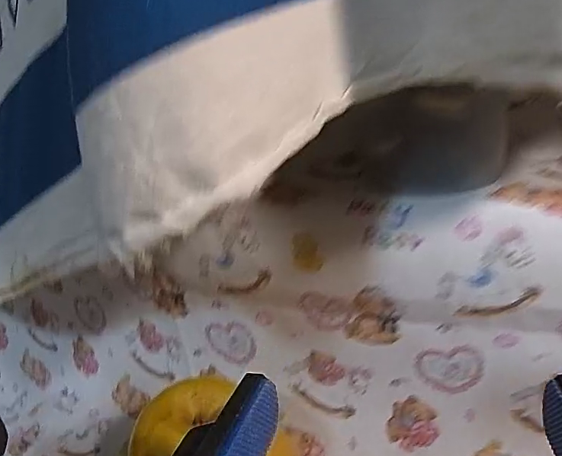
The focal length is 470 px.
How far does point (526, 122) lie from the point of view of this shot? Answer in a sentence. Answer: From the viewpoint of this photo, point (526, 122) is 0.252 meters away.
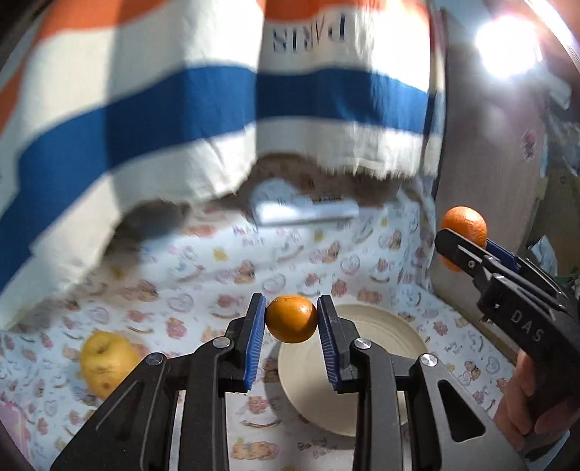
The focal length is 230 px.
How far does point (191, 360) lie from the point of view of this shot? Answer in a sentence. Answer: From the viewpoint of this photo, point (191, 360) is 0.062 meters away.
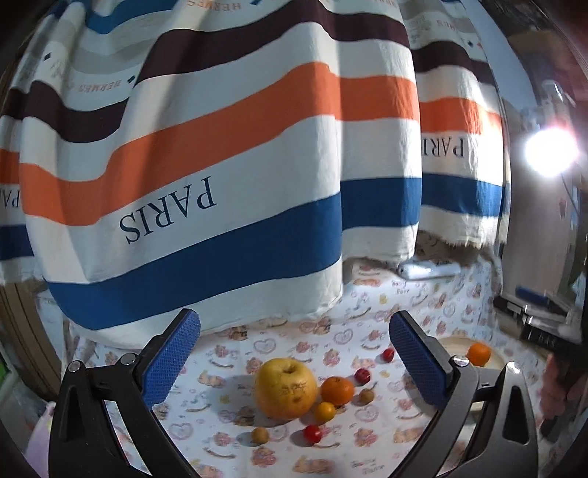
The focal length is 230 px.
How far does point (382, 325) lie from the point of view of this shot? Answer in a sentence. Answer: From the viewpoint of this photo, point (382, 325) is 0.363 meters away.
